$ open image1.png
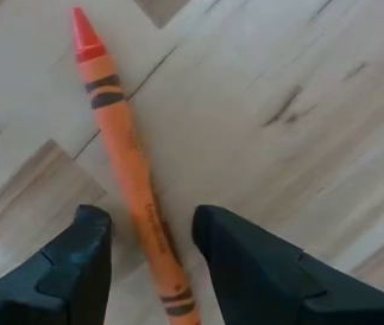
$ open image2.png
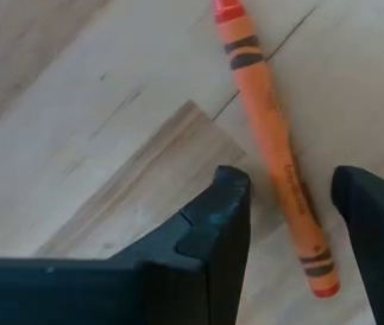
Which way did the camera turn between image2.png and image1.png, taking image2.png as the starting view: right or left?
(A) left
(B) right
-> B
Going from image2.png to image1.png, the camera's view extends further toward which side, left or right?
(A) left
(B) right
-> B
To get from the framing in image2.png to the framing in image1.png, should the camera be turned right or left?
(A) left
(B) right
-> B
